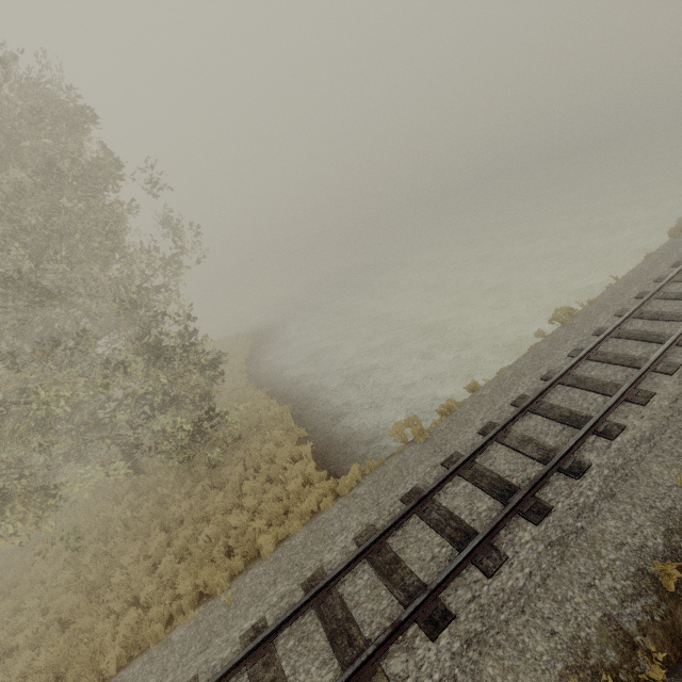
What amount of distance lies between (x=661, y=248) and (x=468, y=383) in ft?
37.6

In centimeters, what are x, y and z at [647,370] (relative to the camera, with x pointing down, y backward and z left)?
(76, -885, -795)

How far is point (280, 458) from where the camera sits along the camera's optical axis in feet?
39.4

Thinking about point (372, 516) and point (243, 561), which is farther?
point (243, 561)

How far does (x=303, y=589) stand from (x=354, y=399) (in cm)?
817

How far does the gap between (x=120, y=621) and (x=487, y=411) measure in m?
10.5

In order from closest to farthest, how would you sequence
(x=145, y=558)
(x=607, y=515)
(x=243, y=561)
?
(x=607, y=515)
(x=243, y=561)
(x=145, y=558)

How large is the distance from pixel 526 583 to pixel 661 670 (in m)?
1.72

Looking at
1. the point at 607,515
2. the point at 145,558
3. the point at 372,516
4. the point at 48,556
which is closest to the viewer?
the point at 607,515

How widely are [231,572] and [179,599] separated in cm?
137

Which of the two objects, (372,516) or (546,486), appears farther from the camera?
(372,516)

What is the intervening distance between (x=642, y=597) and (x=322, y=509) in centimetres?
652

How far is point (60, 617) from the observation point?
31.7 ft

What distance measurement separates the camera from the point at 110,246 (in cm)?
1176

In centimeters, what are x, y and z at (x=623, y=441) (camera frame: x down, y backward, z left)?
(219, -741, -615)

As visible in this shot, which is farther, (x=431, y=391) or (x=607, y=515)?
(x=431, y=391)

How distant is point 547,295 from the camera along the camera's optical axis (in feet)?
58.0

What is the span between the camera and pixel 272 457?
492 inches

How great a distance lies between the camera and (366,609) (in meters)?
6.30

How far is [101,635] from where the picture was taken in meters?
8.36
